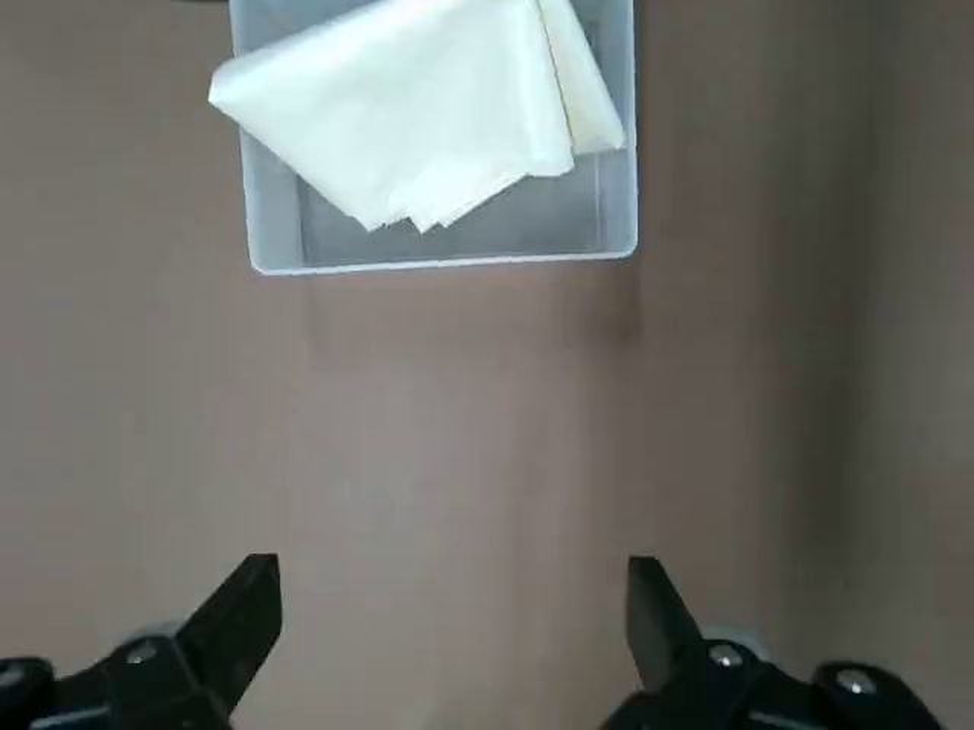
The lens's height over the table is 59.0 centimetres.
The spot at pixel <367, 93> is 17.9 centimetres above the table.
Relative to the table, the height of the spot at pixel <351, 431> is 0.0 centimetres.
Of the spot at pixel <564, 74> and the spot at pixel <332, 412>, the spot at pixel <564, 74> is higher.
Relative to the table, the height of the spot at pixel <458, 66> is 18.1 centimetres.
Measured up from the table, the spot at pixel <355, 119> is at 16.9 centimetres.
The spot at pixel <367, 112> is 17.2 centimetres above the table.
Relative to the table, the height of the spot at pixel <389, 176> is 14.4 centimetres.
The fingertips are 44.0 centimetres off the table.
